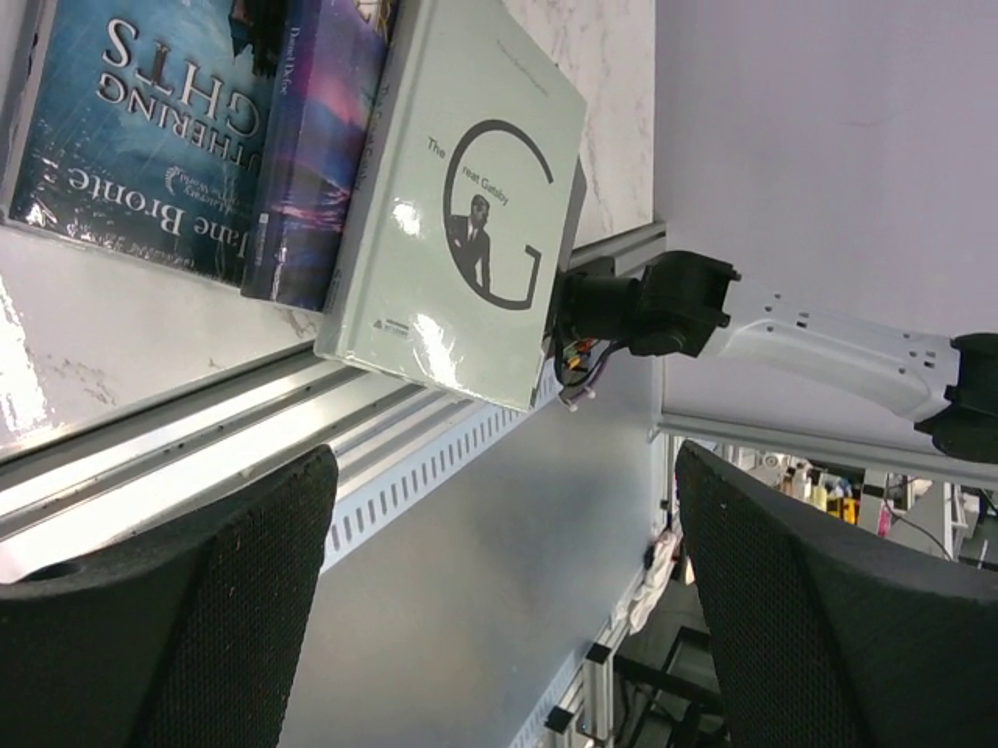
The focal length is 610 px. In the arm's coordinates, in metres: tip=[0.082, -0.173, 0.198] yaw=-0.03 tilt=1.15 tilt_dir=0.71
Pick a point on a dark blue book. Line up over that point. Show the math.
Dark blue book: pixel (334, 45)
Spot straight below the gripper: (95, 368)
Offset right in the image ~ 0.084 m
Offset up in the image ~ 0.133 m
Image right, in the arm's axes = (cos(yaw), sin(yaw)) = (cos(-0.03), sin(-0.03)) = (1.000, -0.030)
Image up, in the arm's axes = (-sin(yaw), cos(yaw)) = (0.030, 1.000)
Move = offset right * image right + offset up * image up = 0.084 * (1.000, -0.030) + 0.133 * (0.030, 1.000) = (0.088, 0.130) m
Goal = tip + move = (0.082, -0.173) + (0.088, 0.130) = (0.170, -0.043) m
Distance to move = sqrt(0.088**2 + 0.130**2) = 0.157 m
Lined up to begin with (within 0.02 m)? 0.157 >= 0.02, so no
